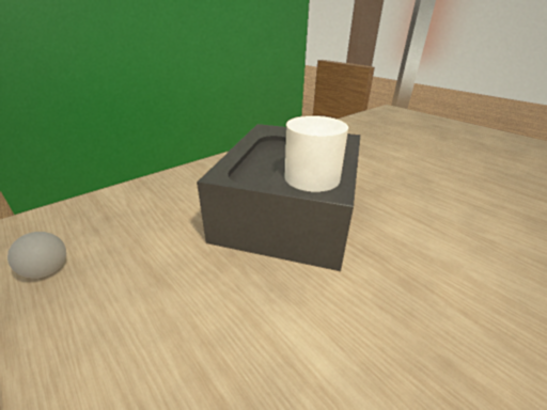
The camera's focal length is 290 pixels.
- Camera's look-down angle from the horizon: 33°
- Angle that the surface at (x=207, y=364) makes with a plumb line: 90°
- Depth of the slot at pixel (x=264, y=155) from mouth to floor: 0.006 m
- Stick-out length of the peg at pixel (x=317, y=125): 0.049 m
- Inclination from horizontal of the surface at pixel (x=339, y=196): 0°
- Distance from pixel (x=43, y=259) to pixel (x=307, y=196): 0.223 m
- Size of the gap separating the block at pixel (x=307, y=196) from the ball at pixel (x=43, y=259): 0.121 m
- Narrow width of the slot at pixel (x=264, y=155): 0.043 m
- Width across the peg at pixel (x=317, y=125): 0.050 m
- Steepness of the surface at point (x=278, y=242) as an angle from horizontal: 90°
